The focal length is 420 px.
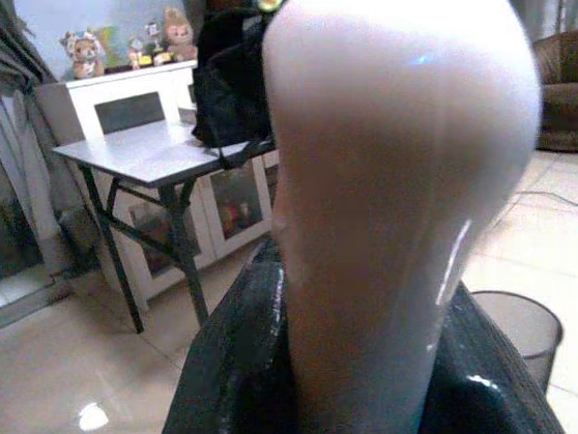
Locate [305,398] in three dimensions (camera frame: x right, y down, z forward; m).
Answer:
(0.002, 0.026, 0.060)

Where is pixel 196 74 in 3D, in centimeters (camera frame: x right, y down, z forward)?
(-19.9, -30.6, 90.0)

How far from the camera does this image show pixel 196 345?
75 millimetres

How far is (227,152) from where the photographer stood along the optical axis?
0.881 meters

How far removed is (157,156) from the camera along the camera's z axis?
933 millimetres

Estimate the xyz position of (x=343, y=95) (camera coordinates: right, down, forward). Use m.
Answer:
(0.007, -0.015, 0.052)

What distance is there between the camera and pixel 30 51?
4.576ft

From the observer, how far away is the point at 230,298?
7.1 cm

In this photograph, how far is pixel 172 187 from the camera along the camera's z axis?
2.768 ft

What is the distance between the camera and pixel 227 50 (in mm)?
857

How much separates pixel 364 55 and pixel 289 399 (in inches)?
1.82

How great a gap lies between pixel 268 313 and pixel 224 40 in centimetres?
90.2

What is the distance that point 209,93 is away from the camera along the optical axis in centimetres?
89.1

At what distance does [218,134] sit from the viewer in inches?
35.75
